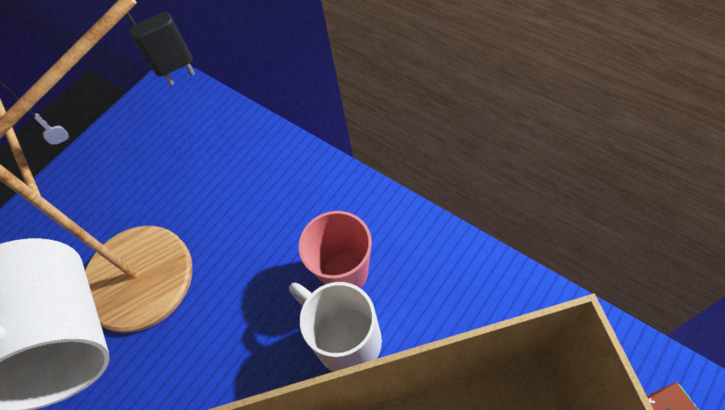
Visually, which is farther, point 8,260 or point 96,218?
point 96,218

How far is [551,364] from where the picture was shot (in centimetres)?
55.8

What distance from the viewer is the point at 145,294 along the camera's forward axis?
24.71 inches

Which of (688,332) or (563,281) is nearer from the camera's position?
(563,281)

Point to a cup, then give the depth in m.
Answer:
[337,248], 0.627 m

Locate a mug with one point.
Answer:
(338, 324)

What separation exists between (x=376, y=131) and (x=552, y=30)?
25.31 inches

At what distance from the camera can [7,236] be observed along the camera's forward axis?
0.700m

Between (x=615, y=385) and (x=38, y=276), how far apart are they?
0.416 meters

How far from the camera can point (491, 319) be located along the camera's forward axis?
1.932ft

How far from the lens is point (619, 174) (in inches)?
37.44

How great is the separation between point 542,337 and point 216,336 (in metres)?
0.349

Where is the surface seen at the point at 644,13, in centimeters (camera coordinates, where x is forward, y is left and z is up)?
(68.9, -35.8, 24.4)

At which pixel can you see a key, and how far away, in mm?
(52, 131), 639 mm

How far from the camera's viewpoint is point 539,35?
2.694ft

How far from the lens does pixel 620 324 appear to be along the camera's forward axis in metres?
0.574

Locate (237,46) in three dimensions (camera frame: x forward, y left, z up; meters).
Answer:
(2.060, 0.475, 0.602)

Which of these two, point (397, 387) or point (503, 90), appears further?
point (503, 90)

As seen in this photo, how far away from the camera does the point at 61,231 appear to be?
0.696m

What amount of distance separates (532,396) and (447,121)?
0.711m

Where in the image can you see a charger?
(162, 45)
